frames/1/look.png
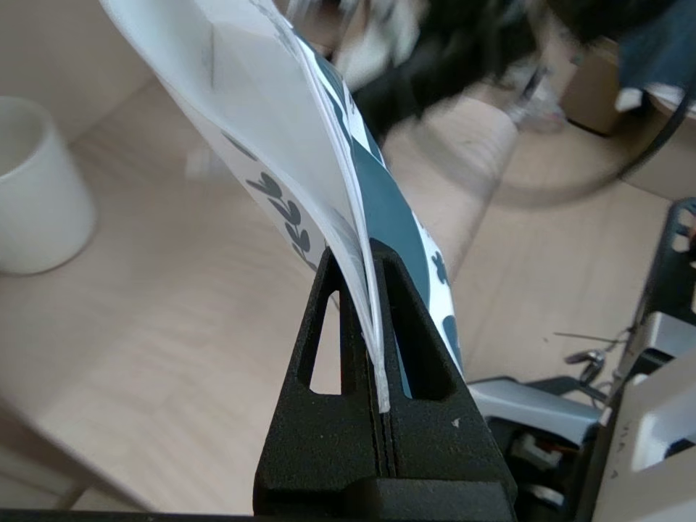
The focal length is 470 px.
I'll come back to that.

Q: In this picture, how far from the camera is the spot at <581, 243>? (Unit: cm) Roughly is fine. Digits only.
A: 136
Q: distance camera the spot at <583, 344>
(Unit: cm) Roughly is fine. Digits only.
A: 119
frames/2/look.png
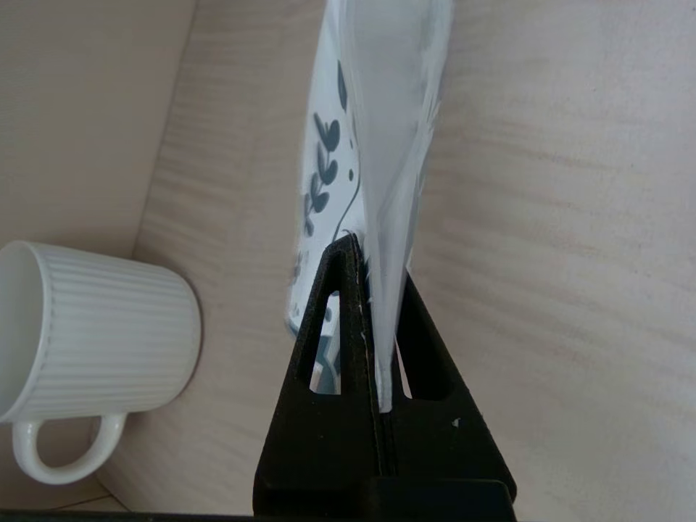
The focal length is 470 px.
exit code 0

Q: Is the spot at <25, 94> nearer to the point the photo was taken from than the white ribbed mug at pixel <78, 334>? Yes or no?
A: No
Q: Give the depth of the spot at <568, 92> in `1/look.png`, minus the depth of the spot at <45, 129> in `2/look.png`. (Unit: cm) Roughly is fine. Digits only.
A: 129
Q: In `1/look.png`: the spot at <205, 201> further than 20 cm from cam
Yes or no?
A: Yes
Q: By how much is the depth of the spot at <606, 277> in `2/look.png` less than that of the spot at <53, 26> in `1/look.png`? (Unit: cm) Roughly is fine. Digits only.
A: 20
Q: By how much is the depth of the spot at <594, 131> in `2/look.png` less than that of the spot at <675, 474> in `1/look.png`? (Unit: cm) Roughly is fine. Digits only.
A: 16
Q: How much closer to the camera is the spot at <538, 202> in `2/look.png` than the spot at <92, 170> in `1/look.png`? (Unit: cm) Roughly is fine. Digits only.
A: 21
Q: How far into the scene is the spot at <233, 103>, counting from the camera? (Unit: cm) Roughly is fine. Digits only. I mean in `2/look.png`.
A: 30
